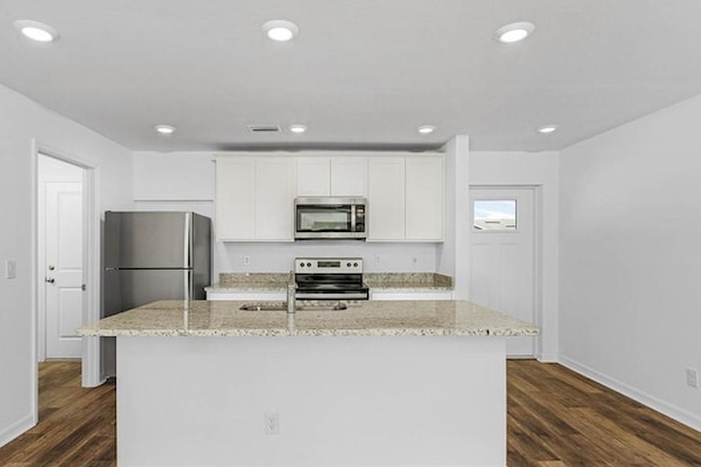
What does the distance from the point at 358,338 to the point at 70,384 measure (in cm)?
314

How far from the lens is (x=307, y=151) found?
187 inches

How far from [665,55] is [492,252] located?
283 centimetres

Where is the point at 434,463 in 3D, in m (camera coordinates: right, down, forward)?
(0.43, 1.19, 2.37)

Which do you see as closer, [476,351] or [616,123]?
[476,351]

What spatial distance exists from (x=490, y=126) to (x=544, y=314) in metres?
2.24

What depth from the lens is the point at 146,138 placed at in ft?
13.8

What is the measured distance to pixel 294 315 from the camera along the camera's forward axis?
2442mm

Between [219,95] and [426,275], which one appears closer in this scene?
[219,95]

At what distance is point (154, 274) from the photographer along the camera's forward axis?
159 inches

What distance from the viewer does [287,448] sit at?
233cm

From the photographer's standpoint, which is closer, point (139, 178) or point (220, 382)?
point (220, 382)

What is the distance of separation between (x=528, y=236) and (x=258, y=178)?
9.77ft

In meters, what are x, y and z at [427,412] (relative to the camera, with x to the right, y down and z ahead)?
(0.40, 0.93, 2.38)

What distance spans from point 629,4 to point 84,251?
4.23 meters

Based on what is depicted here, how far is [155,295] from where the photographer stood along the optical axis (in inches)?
159

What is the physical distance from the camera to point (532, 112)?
358cm

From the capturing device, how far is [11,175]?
290 centimetres

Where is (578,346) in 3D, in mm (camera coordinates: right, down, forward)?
(2254, 1122, 4660)

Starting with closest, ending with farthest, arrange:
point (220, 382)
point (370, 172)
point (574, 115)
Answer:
point (220, 382)
point (574, 115)
point (370, 172)

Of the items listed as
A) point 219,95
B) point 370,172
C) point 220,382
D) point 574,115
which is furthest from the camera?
point 370,172

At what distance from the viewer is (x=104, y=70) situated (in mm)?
2591

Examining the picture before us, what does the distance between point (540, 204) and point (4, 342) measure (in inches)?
193
